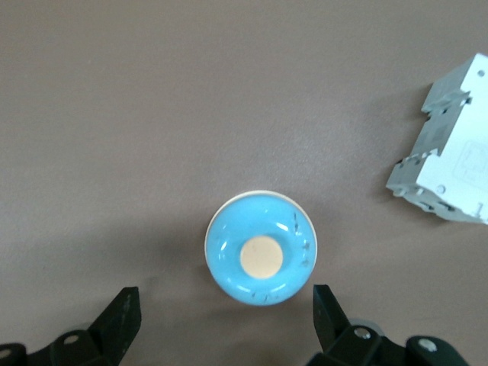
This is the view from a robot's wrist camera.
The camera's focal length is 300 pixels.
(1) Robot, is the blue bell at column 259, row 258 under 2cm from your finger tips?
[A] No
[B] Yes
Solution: A
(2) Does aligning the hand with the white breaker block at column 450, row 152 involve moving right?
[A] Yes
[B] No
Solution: A
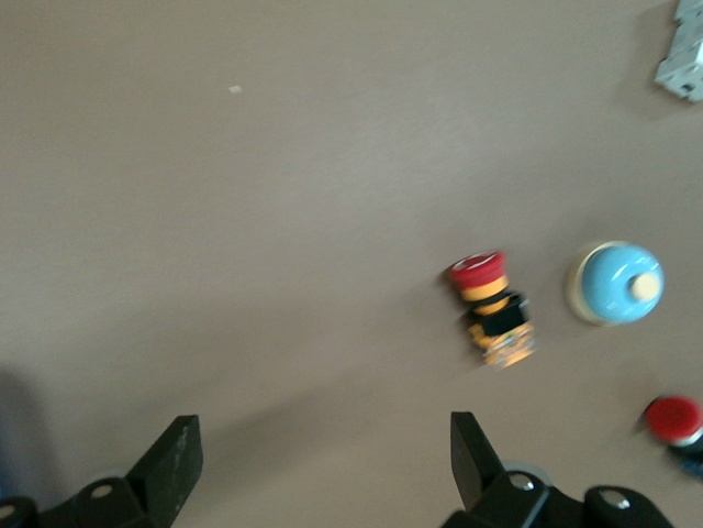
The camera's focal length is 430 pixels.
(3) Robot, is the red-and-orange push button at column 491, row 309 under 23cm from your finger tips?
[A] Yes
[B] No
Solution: A
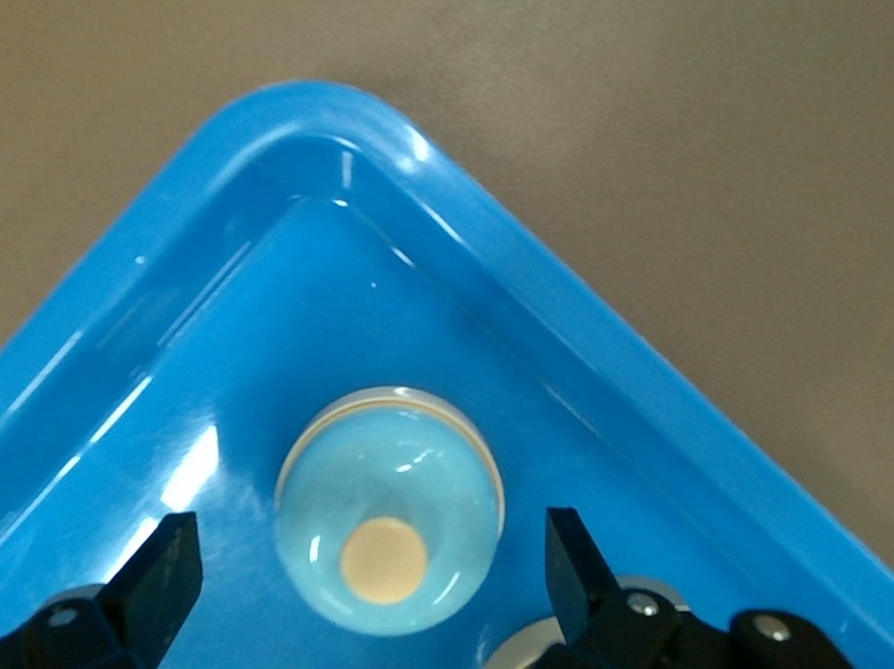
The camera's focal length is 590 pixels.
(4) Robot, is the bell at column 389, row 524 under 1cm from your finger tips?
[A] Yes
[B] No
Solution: B
